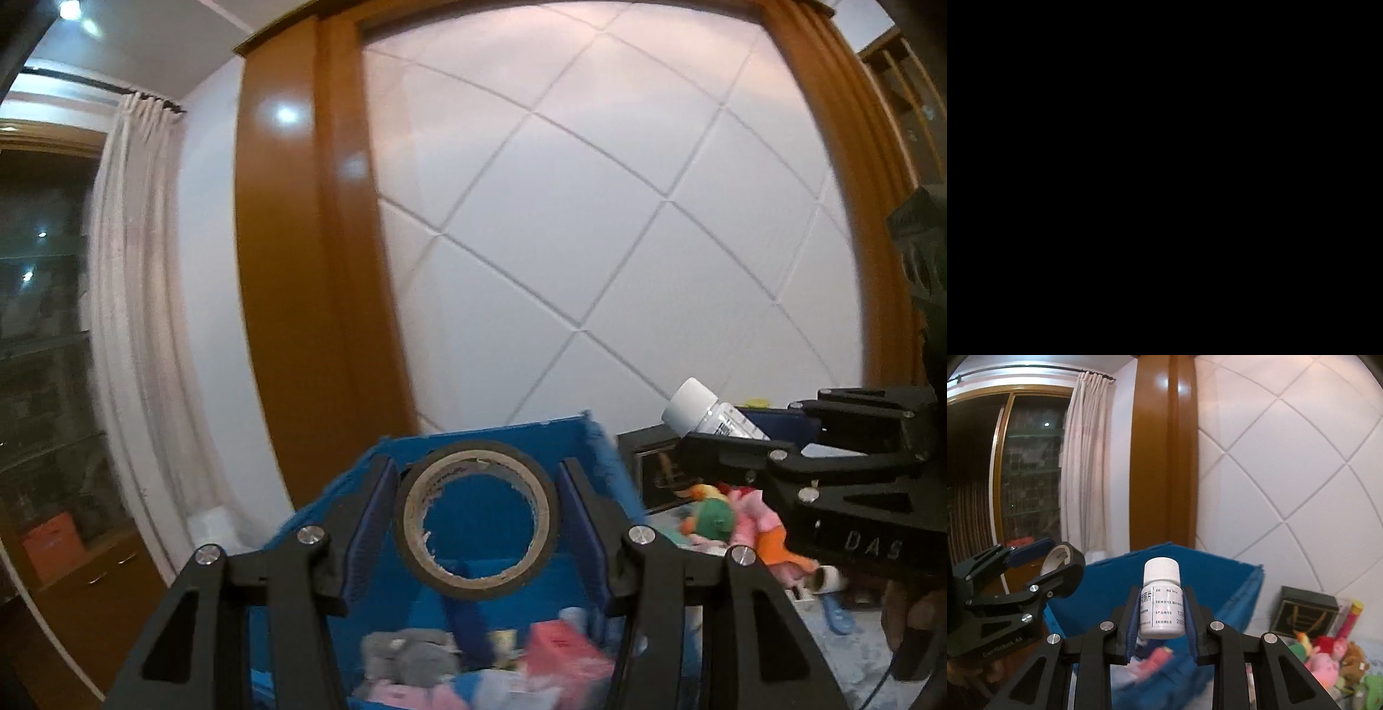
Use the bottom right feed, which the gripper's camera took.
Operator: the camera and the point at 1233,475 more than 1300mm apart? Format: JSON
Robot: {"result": false}
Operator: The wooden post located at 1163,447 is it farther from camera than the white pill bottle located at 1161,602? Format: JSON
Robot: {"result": true}
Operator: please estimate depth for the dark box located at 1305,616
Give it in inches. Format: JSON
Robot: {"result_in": 18.4}
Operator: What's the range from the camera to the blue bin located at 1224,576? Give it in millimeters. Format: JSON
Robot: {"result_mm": 617}
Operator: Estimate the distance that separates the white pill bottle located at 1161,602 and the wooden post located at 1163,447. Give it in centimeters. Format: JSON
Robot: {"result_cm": 88.8}
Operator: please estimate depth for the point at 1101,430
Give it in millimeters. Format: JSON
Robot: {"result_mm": 1379}
